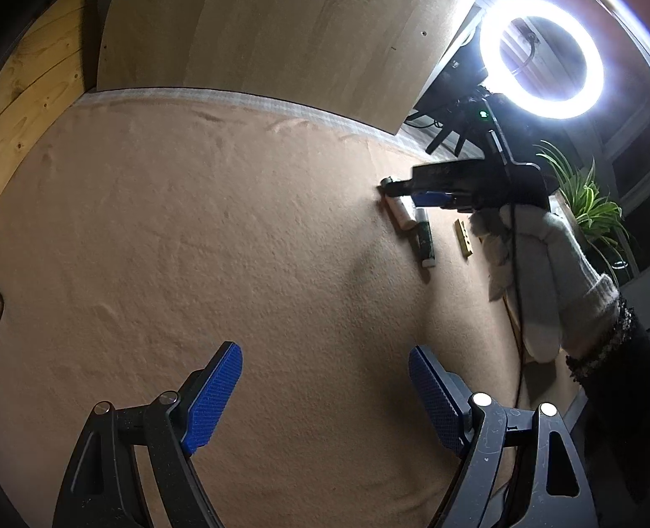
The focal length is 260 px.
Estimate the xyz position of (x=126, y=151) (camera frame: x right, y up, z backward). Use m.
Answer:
(-0.209, 0.121, -0.192)

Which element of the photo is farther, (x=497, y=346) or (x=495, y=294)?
(x=497, y=346)

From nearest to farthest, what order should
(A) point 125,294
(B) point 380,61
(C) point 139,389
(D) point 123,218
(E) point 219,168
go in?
(C) point 139,389, (A) point 125,294, (D) point 123,218, (E) point 219,168, (B) point 380,61

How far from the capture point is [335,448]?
147 millimetres

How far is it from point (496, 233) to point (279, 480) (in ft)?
0.841

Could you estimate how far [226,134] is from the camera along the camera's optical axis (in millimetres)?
253

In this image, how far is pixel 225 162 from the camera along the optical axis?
0.763 feet

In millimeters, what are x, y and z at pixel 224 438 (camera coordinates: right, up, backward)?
(-64, -110, -126)

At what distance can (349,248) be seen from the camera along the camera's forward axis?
0.781 ft

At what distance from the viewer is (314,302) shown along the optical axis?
0.652ft

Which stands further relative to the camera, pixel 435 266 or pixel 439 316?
pixel 435 266

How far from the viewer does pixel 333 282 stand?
21.4 centimetres

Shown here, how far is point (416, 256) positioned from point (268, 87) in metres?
0.325

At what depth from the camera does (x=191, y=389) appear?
2.86 inches

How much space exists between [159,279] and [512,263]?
0.912 feet

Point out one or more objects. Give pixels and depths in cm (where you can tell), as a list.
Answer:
- plant [592, 207]
- pink bottle [400, 214]: 28.0 cm
- ring light [542, 57]
- wooden board [262, 44]

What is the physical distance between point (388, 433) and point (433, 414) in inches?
4.67

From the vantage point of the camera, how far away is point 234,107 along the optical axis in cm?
28.4
